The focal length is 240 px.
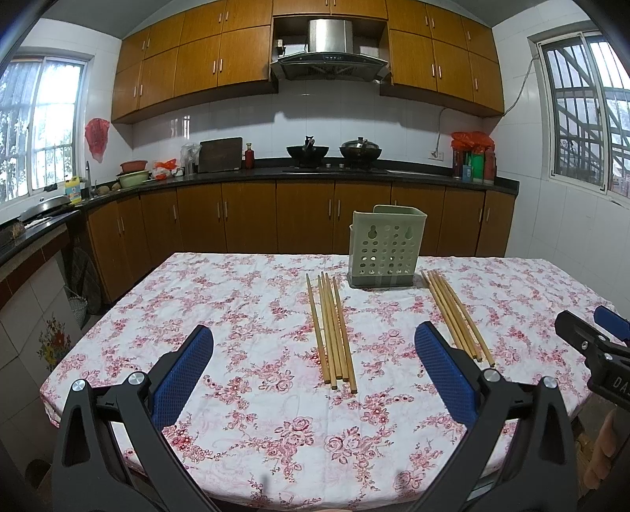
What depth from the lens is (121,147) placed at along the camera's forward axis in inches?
66.94

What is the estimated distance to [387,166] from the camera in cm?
198.4

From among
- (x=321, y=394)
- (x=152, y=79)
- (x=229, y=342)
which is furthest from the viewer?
(x=152, y=79)

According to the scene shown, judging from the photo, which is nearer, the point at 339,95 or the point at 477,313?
the point at 477,313

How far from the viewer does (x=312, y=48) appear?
135.9cm

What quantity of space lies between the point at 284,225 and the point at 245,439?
150.5 centimetres

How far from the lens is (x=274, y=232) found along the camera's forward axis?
1.642 m

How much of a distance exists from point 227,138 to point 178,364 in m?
2.255

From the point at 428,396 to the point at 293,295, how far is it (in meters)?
0.275

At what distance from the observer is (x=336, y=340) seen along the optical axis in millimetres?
312

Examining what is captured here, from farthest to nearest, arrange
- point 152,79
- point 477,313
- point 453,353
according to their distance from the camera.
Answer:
1. point 152,79
2. point 477,313
3. point 453,353

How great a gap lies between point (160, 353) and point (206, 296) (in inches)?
6.12

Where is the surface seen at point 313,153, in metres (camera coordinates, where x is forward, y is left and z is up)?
(1.595, 0.007, 0.718)

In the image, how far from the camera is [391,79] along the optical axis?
1.402 meters

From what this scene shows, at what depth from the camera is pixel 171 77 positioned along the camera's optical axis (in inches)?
52.78

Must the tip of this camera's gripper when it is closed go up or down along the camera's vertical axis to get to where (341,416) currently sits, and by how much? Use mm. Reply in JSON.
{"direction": "down", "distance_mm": 127}

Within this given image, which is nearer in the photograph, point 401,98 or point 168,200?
point 168,200

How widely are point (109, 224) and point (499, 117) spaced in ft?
10.829

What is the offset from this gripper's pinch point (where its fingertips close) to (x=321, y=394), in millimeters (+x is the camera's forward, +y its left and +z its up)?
(101, -8, -115)

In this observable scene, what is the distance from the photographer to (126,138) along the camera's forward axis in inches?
68.62

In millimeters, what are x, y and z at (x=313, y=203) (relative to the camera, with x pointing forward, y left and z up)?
(1564, 7, 345)

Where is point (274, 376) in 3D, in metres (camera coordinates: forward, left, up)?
(0.255, 0.046, -0.140)

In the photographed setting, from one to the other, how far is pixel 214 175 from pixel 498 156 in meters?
2.469

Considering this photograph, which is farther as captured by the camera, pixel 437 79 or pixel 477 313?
pixel 437 79

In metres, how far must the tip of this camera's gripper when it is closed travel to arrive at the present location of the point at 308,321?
0.234

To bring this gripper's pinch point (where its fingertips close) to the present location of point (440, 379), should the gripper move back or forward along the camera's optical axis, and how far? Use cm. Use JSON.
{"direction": "back", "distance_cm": 4.7}

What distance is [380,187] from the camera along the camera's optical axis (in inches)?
59.67
